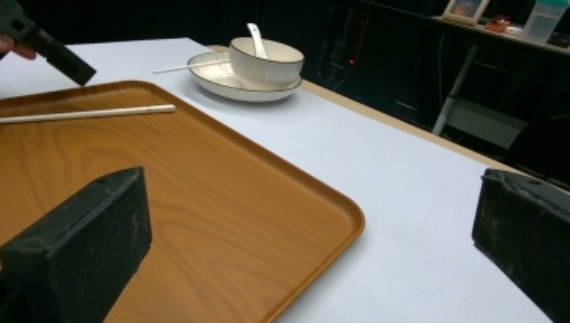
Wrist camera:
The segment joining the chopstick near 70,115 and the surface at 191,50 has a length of 376 millimeters.
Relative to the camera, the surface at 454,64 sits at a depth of 1948 millimeters.
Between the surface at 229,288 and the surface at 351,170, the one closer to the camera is the surface at 229,288.
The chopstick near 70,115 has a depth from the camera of 375 millimeters.
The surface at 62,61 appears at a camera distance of 338 millimeters.
